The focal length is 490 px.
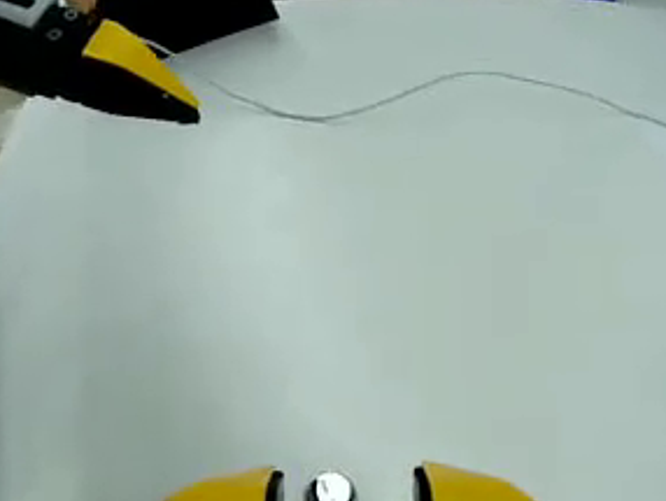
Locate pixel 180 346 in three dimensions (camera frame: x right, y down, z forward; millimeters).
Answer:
(-74, 47, 228)

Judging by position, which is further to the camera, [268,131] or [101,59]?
[268,131]

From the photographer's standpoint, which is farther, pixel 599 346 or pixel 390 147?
pixel 390 147

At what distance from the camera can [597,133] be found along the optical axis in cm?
37.9

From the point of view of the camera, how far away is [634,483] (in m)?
0.17

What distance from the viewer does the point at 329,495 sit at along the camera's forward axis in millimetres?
126

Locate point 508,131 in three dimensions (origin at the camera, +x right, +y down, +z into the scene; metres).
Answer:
(0.143, -0.096, 0.373)

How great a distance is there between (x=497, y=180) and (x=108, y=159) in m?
0.29

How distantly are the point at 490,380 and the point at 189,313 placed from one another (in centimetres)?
15.1

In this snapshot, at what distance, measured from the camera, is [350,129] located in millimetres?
370

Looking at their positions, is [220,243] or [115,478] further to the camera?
[220,243]

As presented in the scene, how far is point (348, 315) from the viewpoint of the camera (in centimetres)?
24.3

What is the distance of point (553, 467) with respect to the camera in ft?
0.59

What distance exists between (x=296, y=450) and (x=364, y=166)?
203mm

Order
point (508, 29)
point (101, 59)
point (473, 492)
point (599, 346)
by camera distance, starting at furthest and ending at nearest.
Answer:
point (508, 29) > point (599, 346) > point (101, 59) > point (473, 492)

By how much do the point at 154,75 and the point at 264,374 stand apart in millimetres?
137

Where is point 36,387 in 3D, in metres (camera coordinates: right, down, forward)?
(-0.148, 0.069, 0.206)

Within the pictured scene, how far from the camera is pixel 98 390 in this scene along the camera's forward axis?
0.21m

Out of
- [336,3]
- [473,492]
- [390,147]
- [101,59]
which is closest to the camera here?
[473,492]

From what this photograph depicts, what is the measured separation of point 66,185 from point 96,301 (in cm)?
12.8

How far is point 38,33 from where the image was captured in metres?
0.14

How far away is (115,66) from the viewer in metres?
0.14

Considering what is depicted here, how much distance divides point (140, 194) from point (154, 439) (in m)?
0.18
